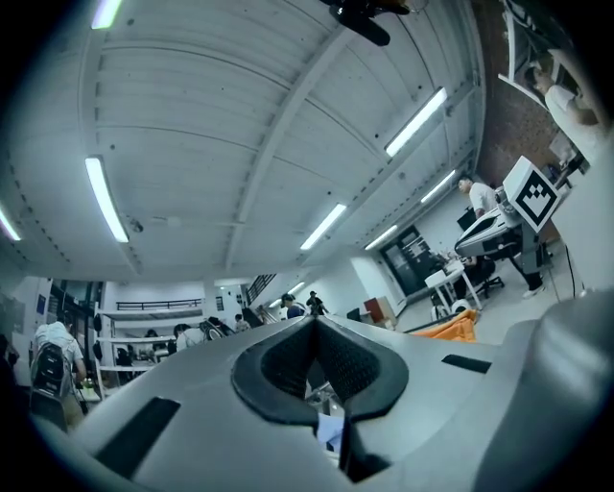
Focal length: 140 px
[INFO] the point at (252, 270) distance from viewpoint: 11.1 feet
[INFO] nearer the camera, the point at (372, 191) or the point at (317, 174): the point at (317, 174)
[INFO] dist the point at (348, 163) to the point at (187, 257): 10.9 feet
